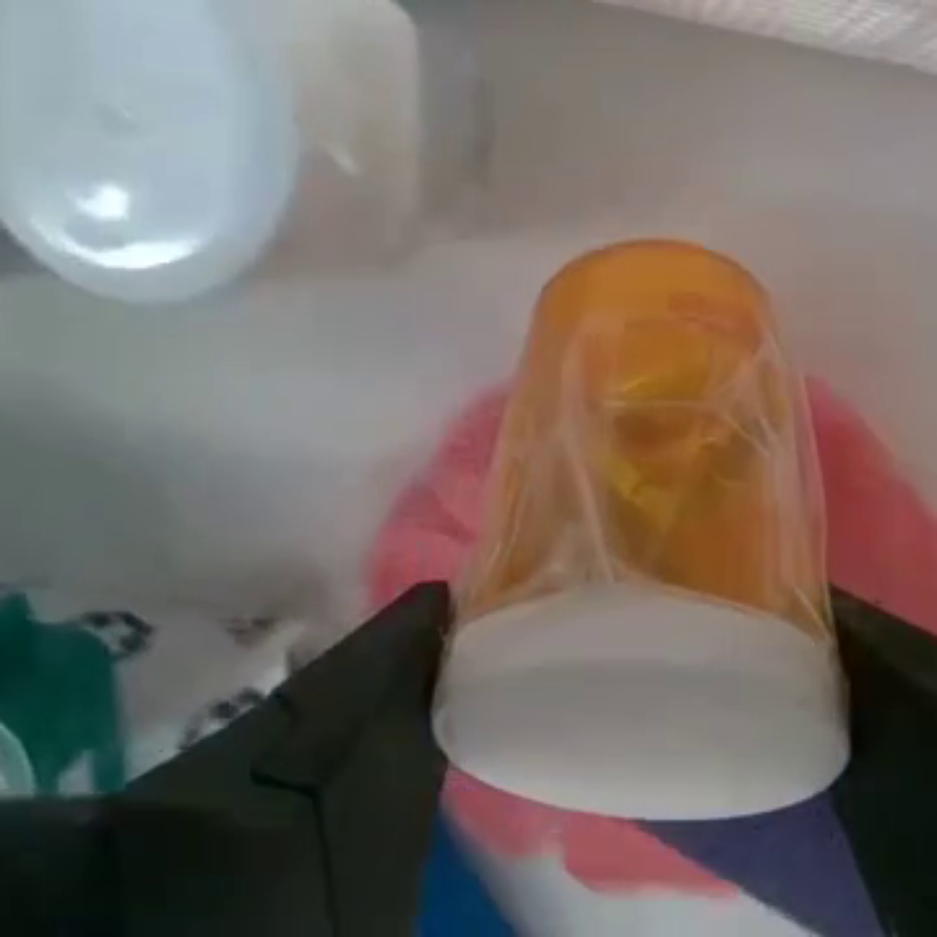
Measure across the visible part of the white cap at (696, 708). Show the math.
Actual span ≈ 4.0 cm
Endpoints: (441, 683), (845, 723)
Span in the image = sqrt((845 - 441)^2 + (723 - 683)^2) = 406 px
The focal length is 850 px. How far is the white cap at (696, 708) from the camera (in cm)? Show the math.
Depth = focal length * actual span / span in the image = 850 * 4.0 / 406 = 8.4 cm
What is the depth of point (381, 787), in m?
0.073
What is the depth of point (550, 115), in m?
0.159
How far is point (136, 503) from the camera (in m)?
0.198
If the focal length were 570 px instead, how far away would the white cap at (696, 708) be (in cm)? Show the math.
Depth = focal length * actual span / span in the image = 570 * 4.0 / 406 = 5.6 cm
